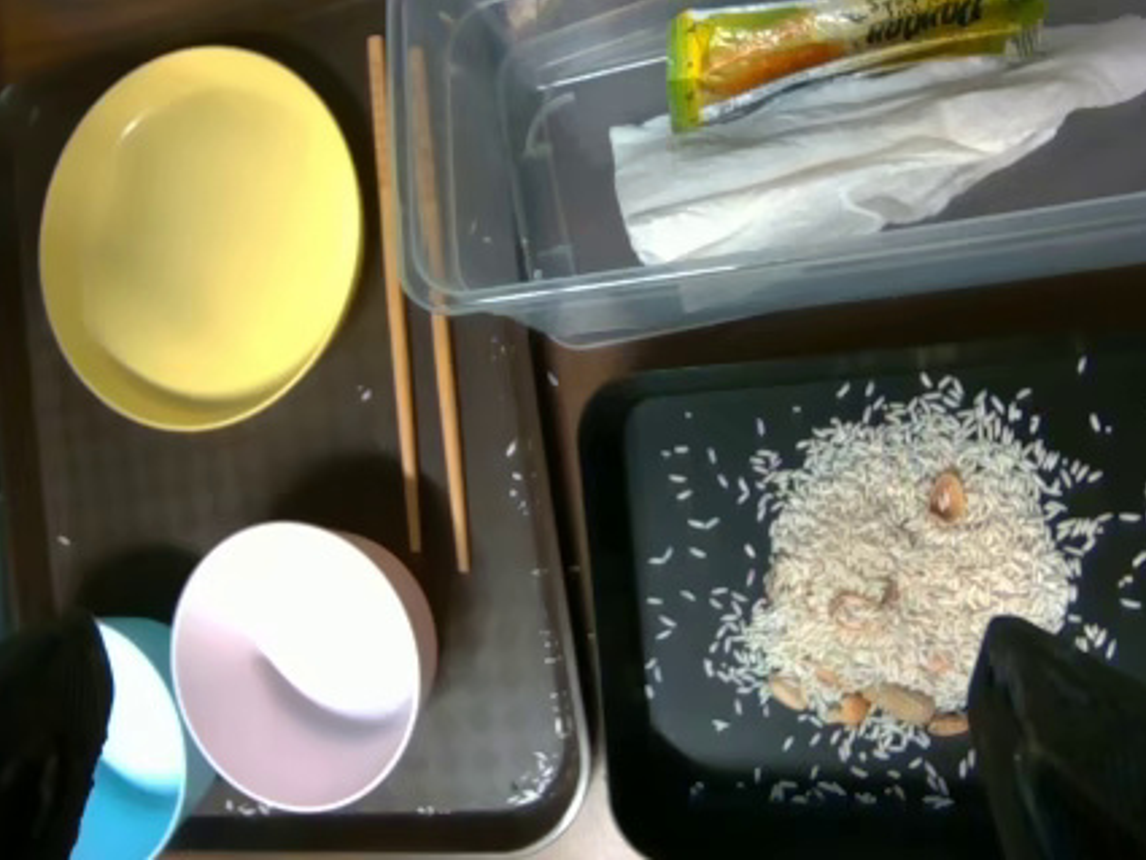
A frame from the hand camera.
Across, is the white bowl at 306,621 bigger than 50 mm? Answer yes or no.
Yes.
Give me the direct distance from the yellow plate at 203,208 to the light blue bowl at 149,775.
Approximately 286 mm.
